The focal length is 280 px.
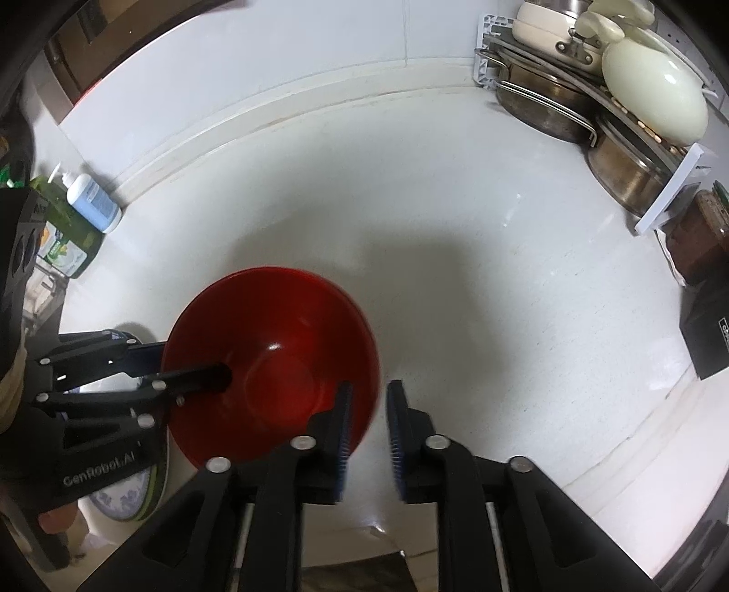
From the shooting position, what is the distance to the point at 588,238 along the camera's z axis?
22.8 centimetres

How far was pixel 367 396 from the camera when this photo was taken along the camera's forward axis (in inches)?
4.95

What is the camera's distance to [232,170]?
0.32m

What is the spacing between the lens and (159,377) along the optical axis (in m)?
0.10

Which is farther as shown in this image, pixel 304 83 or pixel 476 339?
pixel 304 83

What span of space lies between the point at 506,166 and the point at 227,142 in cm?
41.9

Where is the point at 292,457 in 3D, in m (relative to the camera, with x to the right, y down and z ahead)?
(-0.021, 0.039, 0.067)

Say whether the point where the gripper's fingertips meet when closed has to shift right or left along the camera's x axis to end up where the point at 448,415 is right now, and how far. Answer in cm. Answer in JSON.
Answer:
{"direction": "right", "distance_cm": 5.5}

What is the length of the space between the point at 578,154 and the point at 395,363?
415 millimetres

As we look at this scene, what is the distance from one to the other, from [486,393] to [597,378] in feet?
0.36

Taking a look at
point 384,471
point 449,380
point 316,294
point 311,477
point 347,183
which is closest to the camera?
point 311,477

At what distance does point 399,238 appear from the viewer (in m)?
0.24

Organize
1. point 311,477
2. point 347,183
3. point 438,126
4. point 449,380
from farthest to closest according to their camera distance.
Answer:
point 438,126, point 347,183, point 449,380, point 311,477

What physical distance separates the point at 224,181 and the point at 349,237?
219 mm

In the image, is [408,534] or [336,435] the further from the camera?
[408,534]

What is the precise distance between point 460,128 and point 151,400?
42.3 centimetres

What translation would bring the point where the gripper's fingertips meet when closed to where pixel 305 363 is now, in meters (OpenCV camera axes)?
(-0.037, -0.008, 0.025)

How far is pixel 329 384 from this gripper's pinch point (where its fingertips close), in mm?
29

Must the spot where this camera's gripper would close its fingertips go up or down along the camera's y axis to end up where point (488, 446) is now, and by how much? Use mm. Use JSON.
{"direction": "down", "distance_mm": 60}

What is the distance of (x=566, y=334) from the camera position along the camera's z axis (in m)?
0.20

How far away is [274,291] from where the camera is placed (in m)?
0.14

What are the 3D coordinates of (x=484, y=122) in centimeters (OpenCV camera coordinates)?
(16.8, -27.7, 31.6)

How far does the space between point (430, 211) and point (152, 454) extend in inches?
10.74

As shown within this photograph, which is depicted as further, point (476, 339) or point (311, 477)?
point (476, 339)

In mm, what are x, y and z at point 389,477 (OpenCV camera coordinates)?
(14, 114, 170)

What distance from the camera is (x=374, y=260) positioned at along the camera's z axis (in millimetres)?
238

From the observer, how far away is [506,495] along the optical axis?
2.18 inches
